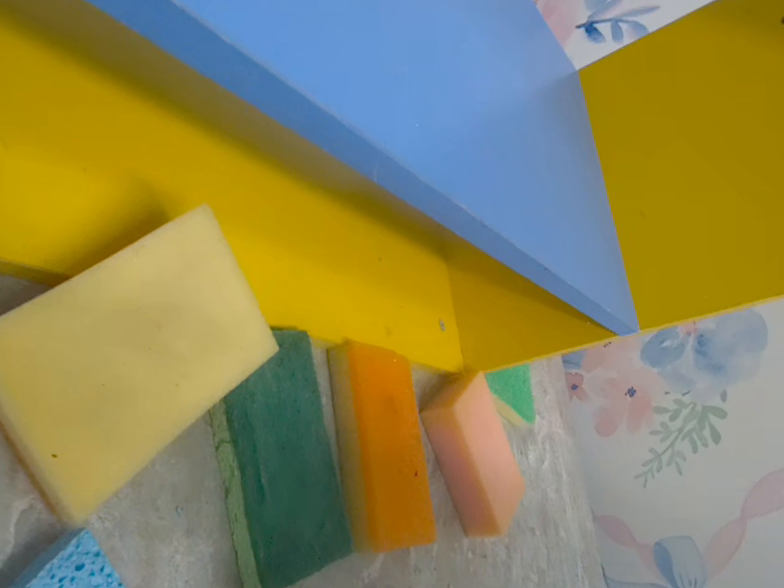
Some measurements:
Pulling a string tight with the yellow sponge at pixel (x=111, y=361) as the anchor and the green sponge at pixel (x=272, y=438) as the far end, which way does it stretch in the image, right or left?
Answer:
right
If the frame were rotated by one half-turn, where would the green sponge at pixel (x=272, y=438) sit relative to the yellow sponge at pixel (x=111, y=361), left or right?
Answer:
left
